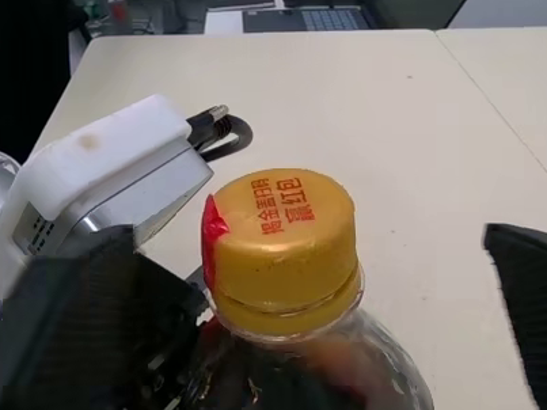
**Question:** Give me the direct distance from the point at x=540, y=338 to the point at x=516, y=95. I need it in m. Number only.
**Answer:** 0.492

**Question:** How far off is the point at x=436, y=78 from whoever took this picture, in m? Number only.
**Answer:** 0.550

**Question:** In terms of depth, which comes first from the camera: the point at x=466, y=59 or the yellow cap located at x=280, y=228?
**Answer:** yellow cap located at x=280, y=228

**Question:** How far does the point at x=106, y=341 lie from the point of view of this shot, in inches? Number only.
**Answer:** 3.2

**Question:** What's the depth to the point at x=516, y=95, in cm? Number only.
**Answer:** 52.0

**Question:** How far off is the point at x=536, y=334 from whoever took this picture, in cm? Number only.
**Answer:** 8.7

